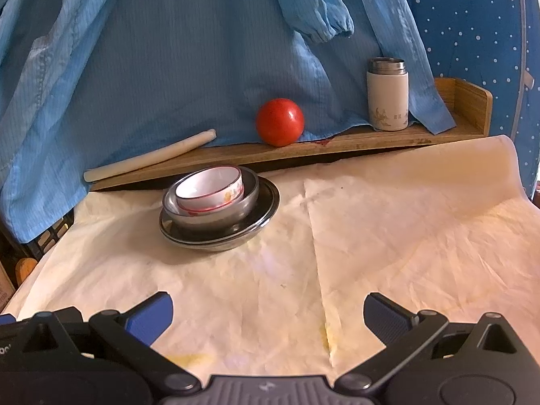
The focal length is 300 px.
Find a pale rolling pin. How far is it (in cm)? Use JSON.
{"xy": [152, 159], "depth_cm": 43.3}
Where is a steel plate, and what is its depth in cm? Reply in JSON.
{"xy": [265, 209], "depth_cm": 35.3}
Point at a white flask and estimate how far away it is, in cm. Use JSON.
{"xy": [387, 94], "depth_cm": 37.8}
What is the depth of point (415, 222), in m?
0.334
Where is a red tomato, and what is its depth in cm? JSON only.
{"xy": [280, 122], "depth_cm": 38.8}
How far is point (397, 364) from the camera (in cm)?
6.0
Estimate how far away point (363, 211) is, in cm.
37.1
